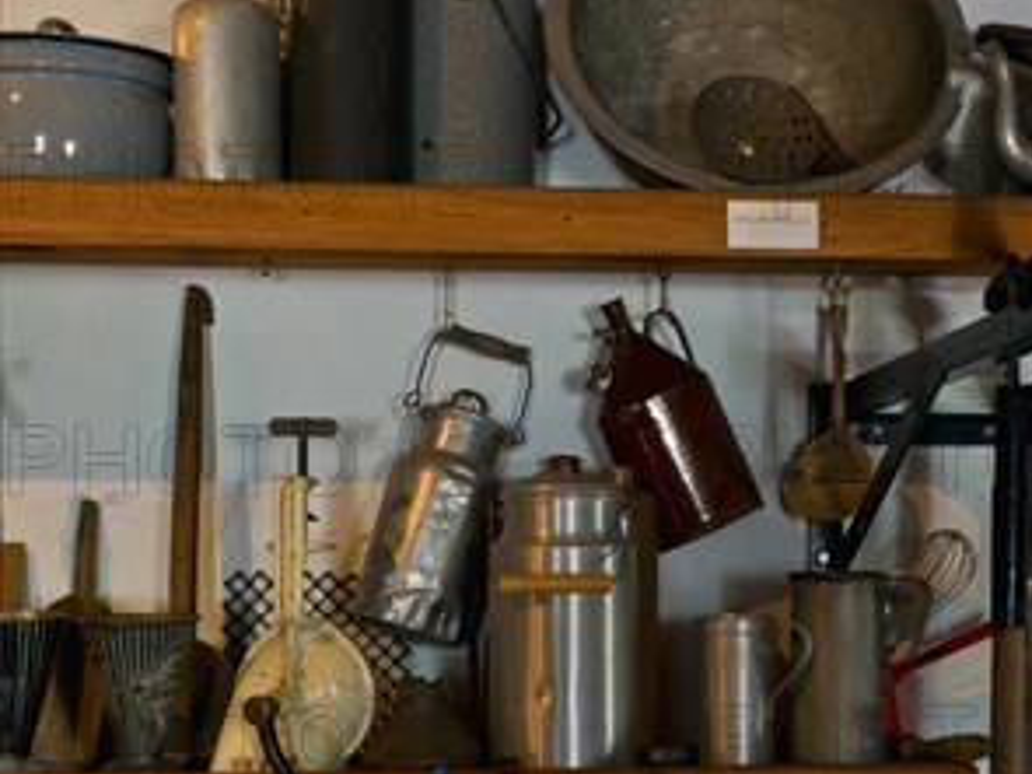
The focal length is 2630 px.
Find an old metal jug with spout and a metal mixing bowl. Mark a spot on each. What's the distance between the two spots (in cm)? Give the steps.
Old metal jug with spout: at (442, 502), depth ≈ 206.9 cm
Metal mixing bowl: at (757, 36), depth ≈ 219.7 cm
Difference in the image plane ≈ 46.5 cm
Depth difference = 219.7 - 206.9 = 12.8 cm
Distance = √(difference in the image plane² + depth difference²) = √(46.5² + 12.8²) = 48.2 cm
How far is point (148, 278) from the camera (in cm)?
218.4
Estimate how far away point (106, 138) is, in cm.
199.4
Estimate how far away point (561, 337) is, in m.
2.205
